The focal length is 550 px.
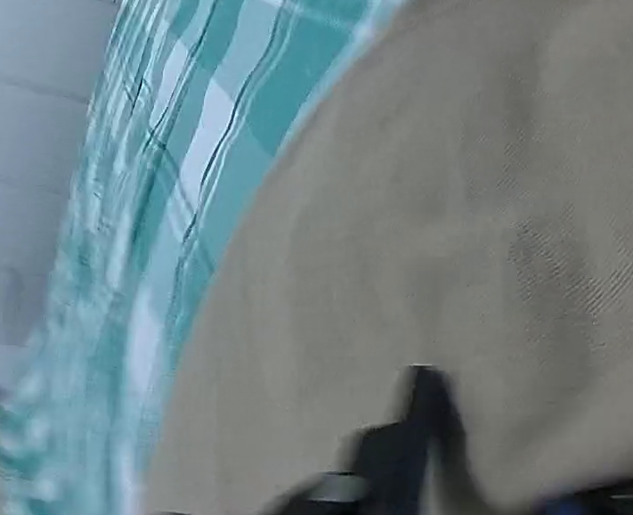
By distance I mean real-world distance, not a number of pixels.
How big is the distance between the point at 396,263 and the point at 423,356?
0.03 meters

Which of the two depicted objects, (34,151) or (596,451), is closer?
(596,451)

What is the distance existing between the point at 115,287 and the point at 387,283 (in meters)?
0.49

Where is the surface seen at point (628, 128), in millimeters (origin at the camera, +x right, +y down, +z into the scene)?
(63, -27, 97)

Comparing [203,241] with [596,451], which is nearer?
[596,451]

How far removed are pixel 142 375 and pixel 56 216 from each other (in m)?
1.68

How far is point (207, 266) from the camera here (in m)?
0.34

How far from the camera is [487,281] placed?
0.398ft

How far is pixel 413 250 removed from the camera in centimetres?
14.6

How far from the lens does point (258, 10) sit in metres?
0.35

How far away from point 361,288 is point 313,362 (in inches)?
1.37

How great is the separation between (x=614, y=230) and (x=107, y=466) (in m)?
0.56

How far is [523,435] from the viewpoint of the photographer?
0.10 metres

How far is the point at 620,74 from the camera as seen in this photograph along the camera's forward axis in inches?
3.95

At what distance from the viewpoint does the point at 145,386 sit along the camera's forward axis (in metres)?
0.42

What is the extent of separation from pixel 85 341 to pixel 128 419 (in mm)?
289

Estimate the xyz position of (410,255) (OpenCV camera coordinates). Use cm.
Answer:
(2.6, -0.1, 14.8)

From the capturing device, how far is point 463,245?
130 mm

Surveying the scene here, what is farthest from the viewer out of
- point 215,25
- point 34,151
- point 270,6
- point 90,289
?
point 34,151

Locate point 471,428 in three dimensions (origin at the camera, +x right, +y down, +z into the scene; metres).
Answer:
(0.033, 0.038, 0.114)

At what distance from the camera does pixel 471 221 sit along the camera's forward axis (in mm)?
130

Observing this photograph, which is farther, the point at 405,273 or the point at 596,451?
the point at 405,273

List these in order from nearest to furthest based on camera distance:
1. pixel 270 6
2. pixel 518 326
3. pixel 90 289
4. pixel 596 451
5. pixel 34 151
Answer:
pixel 596 451
pixel 518 326
pixel 270 6
pixel 90 289
pixel 34 151
